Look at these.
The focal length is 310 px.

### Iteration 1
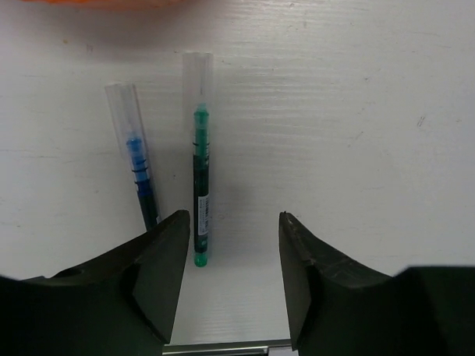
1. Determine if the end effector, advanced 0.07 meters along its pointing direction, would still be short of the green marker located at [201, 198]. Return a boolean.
False

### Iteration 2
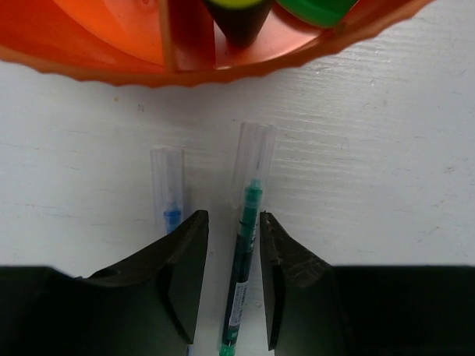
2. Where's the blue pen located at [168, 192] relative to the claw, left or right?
Left.

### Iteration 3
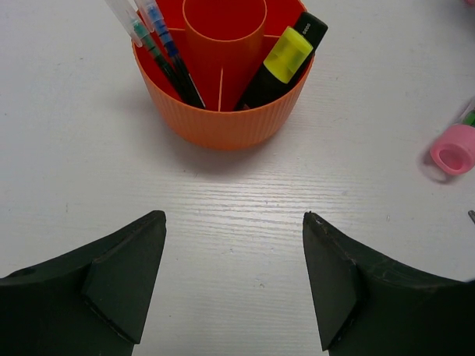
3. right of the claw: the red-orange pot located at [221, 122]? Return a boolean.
False

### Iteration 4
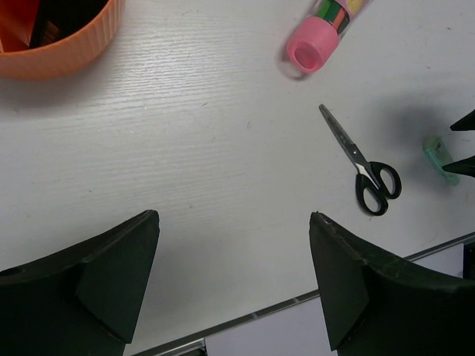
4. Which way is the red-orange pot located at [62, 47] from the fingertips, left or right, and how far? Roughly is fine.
Left: 0.10 meters.
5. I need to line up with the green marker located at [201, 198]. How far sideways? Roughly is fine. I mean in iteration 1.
Left: 0.02 meters.
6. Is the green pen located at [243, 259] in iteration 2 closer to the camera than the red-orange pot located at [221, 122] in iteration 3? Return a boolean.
True
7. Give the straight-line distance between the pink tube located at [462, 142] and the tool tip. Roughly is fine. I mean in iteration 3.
0.26 meters.
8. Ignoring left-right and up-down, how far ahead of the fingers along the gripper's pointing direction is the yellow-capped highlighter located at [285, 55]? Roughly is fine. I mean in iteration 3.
0.14 meters.
